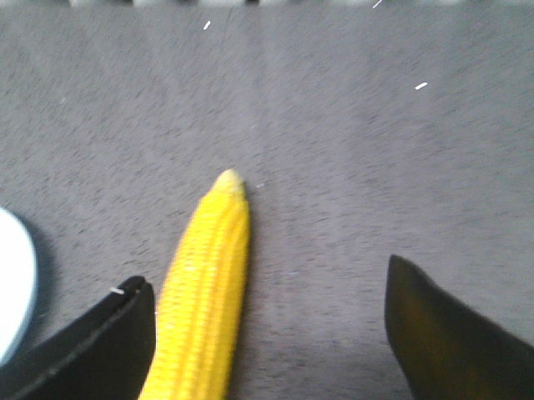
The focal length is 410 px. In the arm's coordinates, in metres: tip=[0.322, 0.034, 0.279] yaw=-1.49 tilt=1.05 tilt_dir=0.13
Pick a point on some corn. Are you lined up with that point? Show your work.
Corn: pixel (202, 292)
Spot straight below the gripper: below the picture
Gap right in the picture ≈ -0.052 m
Gap up in the picture ≈ 0.060 m
Picture right, in the arm's axes = (cos(yaw), sin(yaw)) = (cos(-1.49), sin(-1.49)) = (0.081, -0.997)
Picture up, in the arm's axes = (-sin(yaw), cos(yaw)) = (0.997, 0.081)
Move = gap right × picture right + gap up × picture up = -0.052 × (0.081, -0.997) + 0.060 × (0.997, 0.081) = (0.056, 0.057) m
New position = tip + move = (0.322, 0.034) + (0.056, 0.057) = (0.378, 0.091) m
Length of the move = √(0.056² + 0.057²) = 0.080 m
Lined up (within 0.02 m)? 0.080 ≥ 0.02, so no
